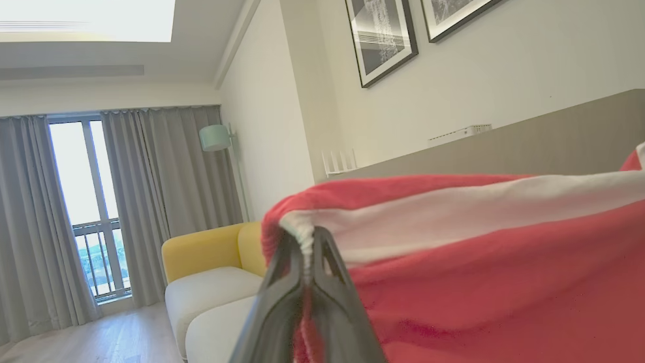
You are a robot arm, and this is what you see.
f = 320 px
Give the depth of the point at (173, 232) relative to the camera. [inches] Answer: Its depth is about 131.0 in.
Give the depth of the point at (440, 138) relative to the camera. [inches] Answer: Its depth is about 48.9 in.
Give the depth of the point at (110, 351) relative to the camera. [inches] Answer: Its depth is about 78.2 in.
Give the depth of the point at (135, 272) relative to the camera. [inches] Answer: Its depth is about 121.7 in.
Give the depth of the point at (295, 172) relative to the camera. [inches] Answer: Its depth is about 88.8 in.
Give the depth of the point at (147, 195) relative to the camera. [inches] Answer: Its depth is about 128.7 in.
